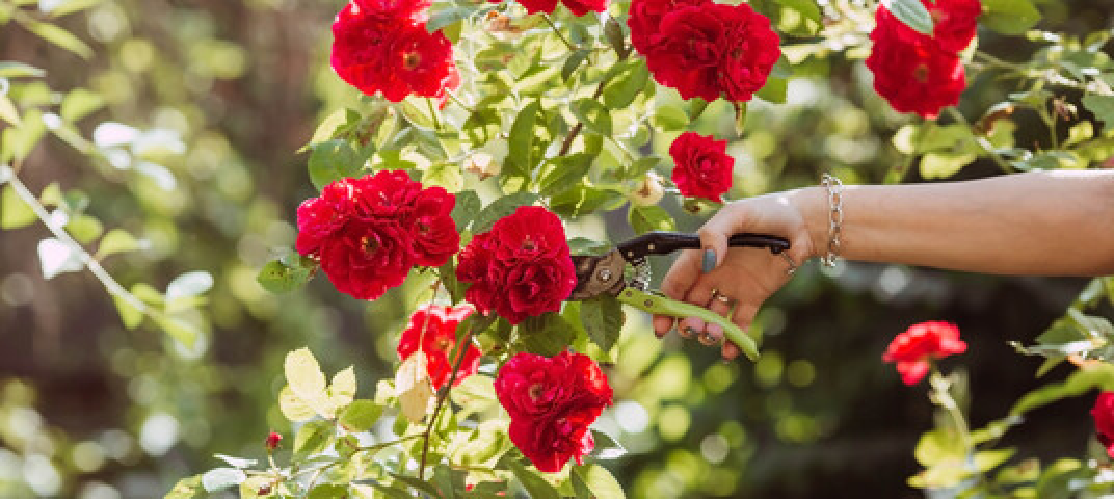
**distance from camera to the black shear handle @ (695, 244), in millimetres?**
1360 mm

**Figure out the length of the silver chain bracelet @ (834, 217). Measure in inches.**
3.0 in

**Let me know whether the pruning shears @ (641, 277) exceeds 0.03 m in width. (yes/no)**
Yes

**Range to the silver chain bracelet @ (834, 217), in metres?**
1.425 m

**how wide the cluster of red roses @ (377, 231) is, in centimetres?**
11.9 cm

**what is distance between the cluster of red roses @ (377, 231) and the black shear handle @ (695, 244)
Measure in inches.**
10.3 in

